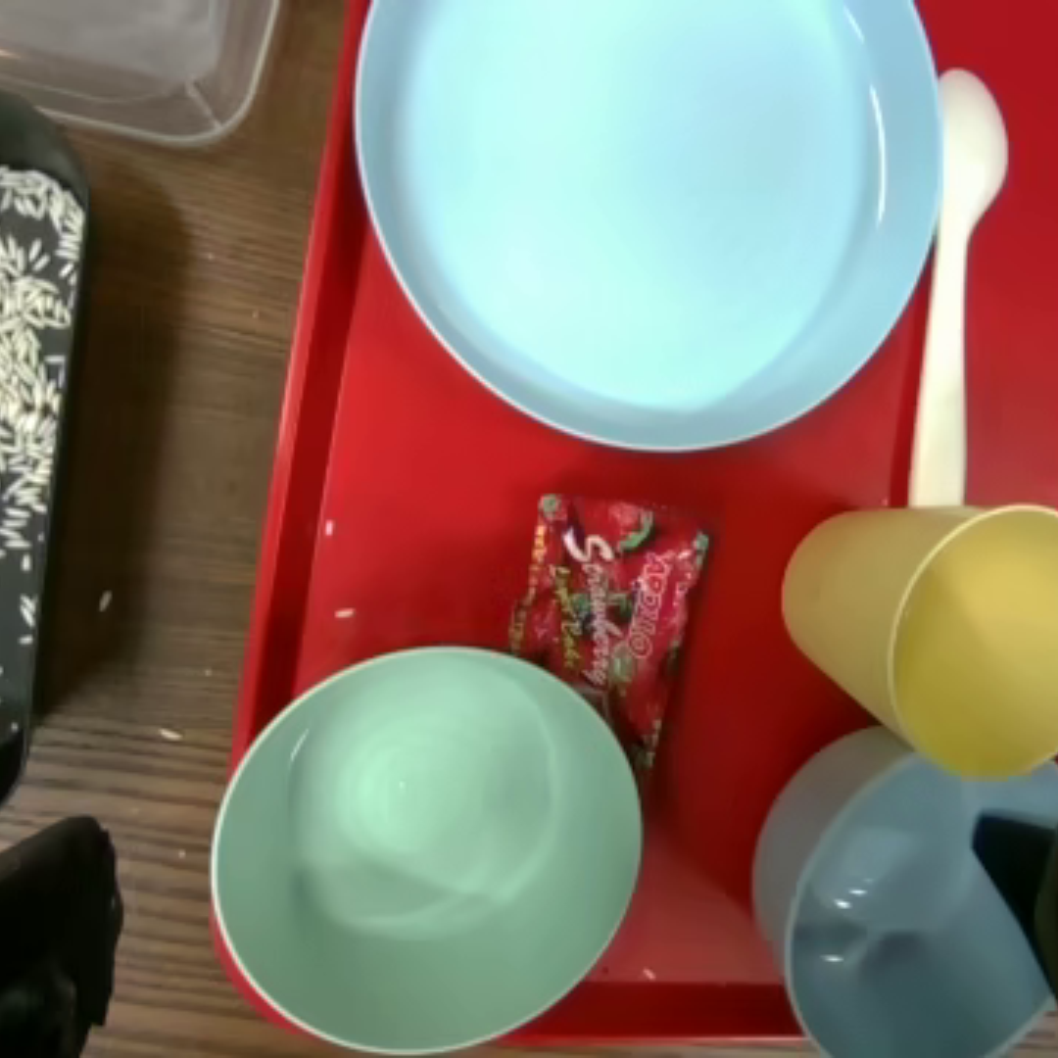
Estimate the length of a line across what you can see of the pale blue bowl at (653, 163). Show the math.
Physical span ~ 17.9 cm
Opposite edges: (374, 224), (933, 224)
Span in pixels = 933 - 374 = 559 px
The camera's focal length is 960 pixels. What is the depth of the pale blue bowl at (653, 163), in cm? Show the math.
Depth = focal length * physical span / span in pixels = 960 * 17.9 / 559 = 30.7 cm
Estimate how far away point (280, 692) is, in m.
0.289
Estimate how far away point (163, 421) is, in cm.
27.8
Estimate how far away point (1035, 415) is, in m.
0.352
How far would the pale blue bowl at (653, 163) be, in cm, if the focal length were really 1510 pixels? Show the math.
Depth = focal length * physical span / span in pixels = 1510 * 17.9 / 559 = 48.4 cm
